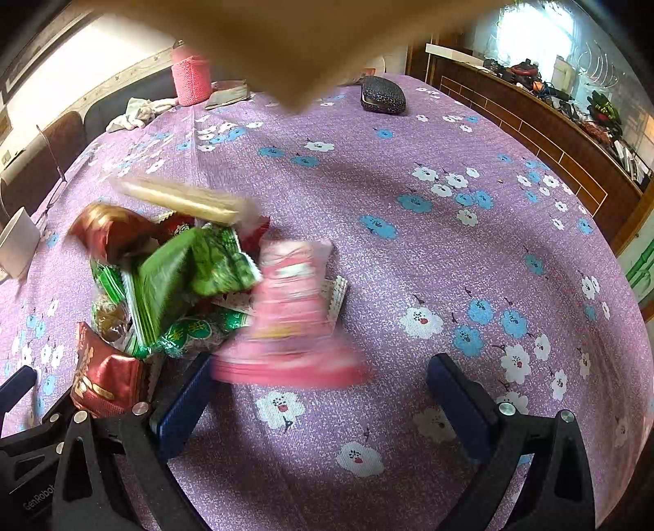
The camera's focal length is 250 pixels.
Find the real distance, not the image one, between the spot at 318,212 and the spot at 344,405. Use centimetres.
12.1 centimetres
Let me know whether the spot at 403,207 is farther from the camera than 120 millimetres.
yes
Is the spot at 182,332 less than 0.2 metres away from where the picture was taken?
yes
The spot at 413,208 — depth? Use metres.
0.172 metres
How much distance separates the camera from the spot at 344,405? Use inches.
4.0 inches
